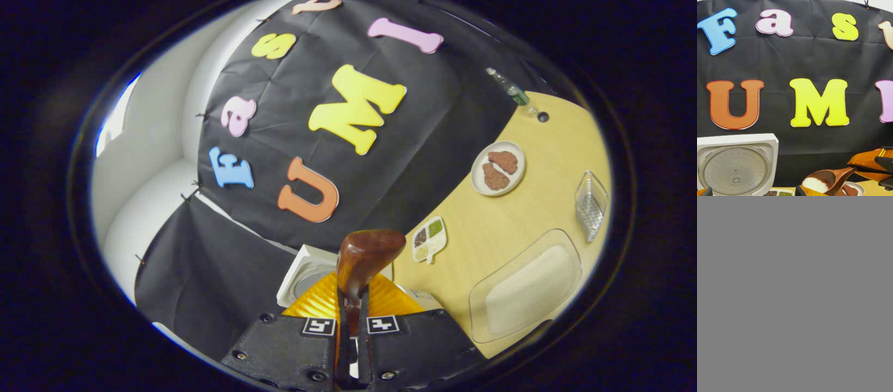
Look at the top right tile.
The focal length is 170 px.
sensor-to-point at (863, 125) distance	36in.
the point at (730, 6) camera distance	35in.
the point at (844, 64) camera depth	38in.
